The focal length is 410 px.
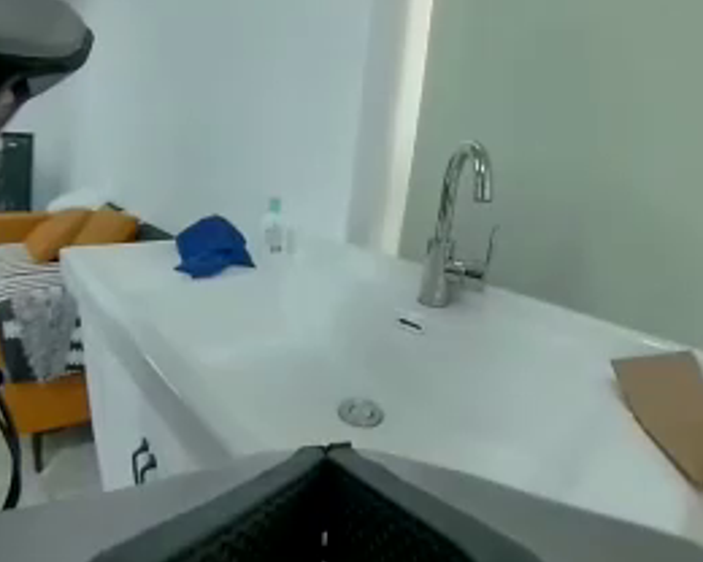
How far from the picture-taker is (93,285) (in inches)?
21.10

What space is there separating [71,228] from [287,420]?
2039mm

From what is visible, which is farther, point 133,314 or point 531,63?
point 531,63

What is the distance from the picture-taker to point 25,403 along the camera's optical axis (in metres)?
0.95

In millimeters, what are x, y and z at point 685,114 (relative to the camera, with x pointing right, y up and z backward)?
(572, 270, -546)

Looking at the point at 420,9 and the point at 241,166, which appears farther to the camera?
the point at 241,166

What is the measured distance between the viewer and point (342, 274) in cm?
79.3

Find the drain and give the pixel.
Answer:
(360, 412)

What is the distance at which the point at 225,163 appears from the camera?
114.8 centimetres

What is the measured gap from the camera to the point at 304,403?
385 mm

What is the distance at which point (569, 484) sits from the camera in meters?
0.31

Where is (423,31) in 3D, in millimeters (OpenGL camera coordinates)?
(173, 581, -836)

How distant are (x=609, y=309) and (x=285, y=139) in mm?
809

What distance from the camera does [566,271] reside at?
2.397ft

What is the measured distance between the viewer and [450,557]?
66 millimetres

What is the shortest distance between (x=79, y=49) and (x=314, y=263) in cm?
70.9

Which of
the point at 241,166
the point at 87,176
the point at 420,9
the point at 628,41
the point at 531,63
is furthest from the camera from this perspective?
the point at 87,176

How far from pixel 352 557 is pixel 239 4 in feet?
4.43
